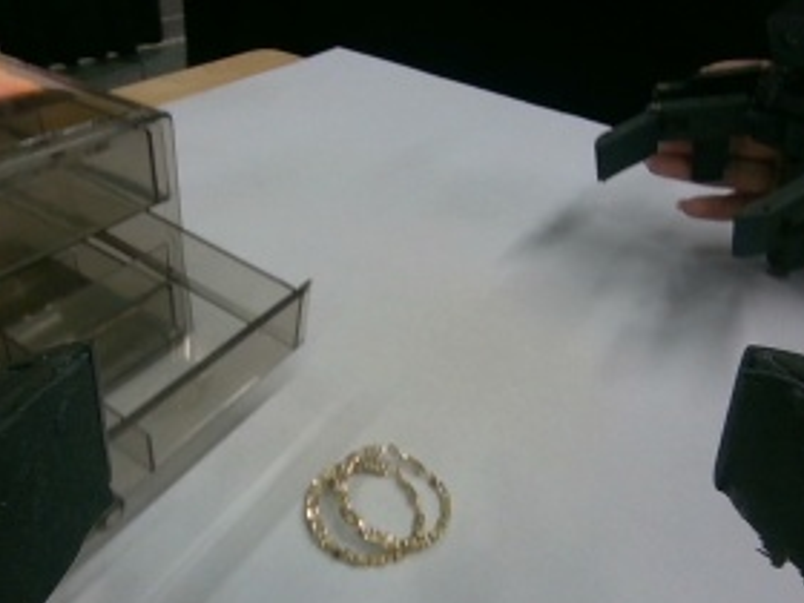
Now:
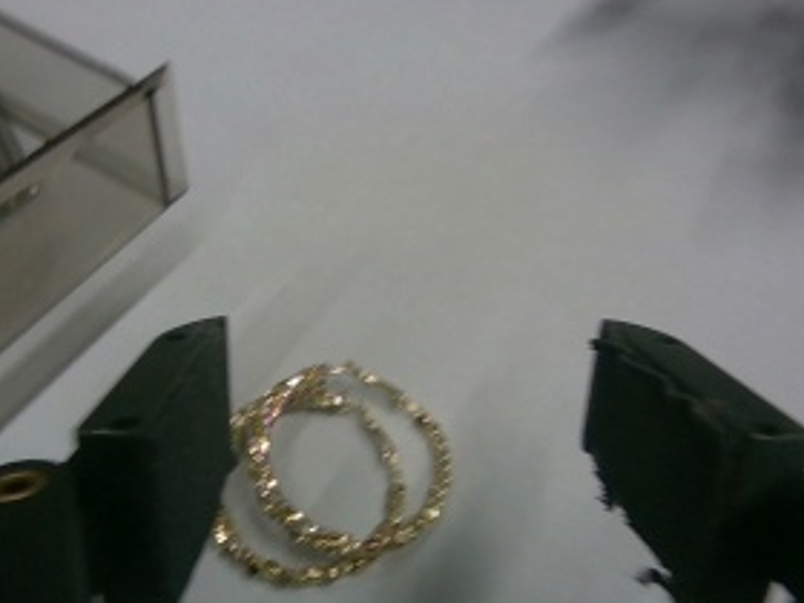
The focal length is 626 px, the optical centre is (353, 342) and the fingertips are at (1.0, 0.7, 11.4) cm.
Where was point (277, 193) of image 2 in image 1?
[342, 348]
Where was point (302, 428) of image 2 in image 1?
[362, 482]
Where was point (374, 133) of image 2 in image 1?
[403, 310]
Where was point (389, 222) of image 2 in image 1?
[413, 366]
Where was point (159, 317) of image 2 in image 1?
[274, 416]
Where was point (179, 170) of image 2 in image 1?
[303, 334]
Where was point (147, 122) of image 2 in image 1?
[297, 310]
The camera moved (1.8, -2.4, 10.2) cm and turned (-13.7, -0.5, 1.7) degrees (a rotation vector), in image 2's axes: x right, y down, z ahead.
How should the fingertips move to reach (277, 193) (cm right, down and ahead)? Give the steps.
Same point in image 1: (342, 348)
Lens distortion: small
Without the rotation = (342, 348) rotated by (13.7, 0.5, -1.7) degrees = (345, 196)
Shift in x = 345 - 277 = 68 px
Pixels from centre = 345 - 353 = -8 px
Depth = (focal length × move right - pixels from centre × move ahead) / shift = (626 × 1.8 - (-8) × 10.2) / 68 = (1126.8 - (-81.6)) / 68 = 1208.4 / 68 = 17.8 cm
Right of the camera = (x - centre x) × depth / focal length = (277 - 353) × 17.8 / 626 = -2.2 cm
Down from the camera = (y - centre y) × depth / focal length = (193 - 342) × 17.8 / 626 = -4.2 cm
From the fingertips = (right, down, depth) - fingertips = (-2.2, -4.2, 17.8) - (1.0, 0.7, 11.4) = (-3.2, -4.9, 6.4) cm
Between the fingers? no
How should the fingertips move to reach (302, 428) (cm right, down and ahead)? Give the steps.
Same point in image 1: (362, 482)
Lens distortion: small
Without the rotation = (362, 482) rotated by (13.7, 0.5, -1.7) degrees = (369, 330)
Shift in y = 330 - 428 = -98 px
Pixels from centre = 330 - 342 = -12 px
Depth = (focal length × move down - pixels from centre × move ahead) / shift = (626 × (-2.4) - (-12) × 10.2) / (-98) = (-1502.4 - (-122.4)) / (-98) = -1380 / (-98) = 14.1 cm
Right of the camera = (x - centre x) × depth / focal length = (302 - 353) × 14.1 / 626 = -1.1 cm
Down from the camera = (y - centre y) × depth / focal length = (428 - 342) × 14.1 / 626 = 1.9 cm
From the fingertips = (right, down, depth) - fingertips = (-1.1, 1.9, 14.1) - (1.0, 0.7, 11.4) = (-2.1, 1.2, 2.7) cm
Between the fingers? no
